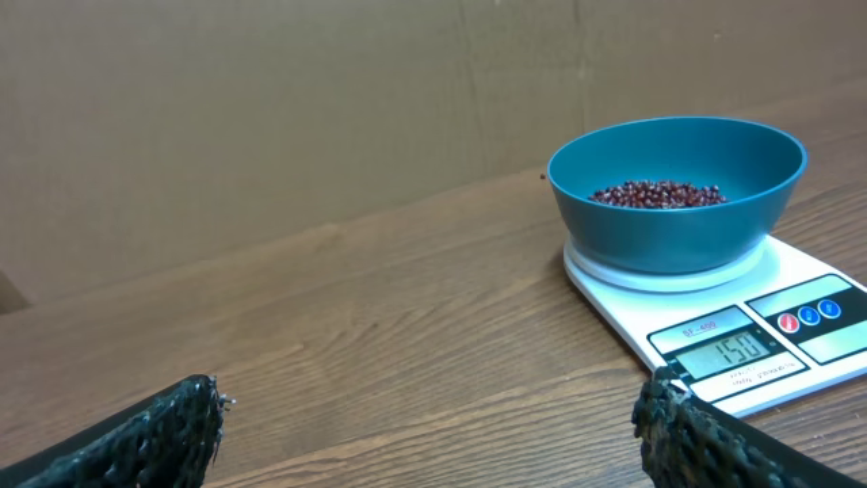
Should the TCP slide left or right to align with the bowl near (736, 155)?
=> Right.
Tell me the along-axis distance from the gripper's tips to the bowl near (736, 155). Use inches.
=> 10.8in.
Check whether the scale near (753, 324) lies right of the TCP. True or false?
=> True.
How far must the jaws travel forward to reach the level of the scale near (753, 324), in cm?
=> 15.7cm.
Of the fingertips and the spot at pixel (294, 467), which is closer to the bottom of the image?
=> The spot at pixel (294, 467).
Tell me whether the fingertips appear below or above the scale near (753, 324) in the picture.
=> Below.
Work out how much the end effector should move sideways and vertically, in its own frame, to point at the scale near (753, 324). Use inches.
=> 8.0in to the right, then 3.7in down.
